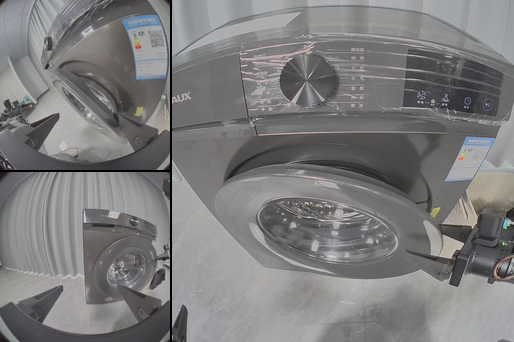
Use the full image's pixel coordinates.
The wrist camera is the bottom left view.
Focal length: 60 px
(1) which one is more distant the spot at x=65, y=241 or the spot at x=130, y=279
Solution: The spot at x=65, y=241 is the farther one.
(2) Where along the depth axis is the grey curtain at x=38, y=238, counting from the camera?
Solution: Close to 77.9 centimetres.
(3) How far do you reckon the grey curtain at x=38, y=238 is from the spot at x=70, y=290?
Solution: The distance is about 96.2 centimetres.
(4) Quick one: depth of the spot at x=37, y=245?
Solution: The spot at x=37, y=245 sits about 80.8 centimetres away.
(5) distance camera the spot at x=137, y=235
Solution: Its depth is about 25.9 centimetres.
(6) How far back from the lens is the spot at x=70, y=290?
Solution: Estimated at 74.0 centimetres.
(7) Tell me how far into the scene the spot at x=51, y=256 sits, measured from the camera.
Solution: The camera is 89.1 centimetres from the spot at x=51, y=256.
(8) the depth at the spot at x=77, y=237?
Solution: 82.4 centimetres.
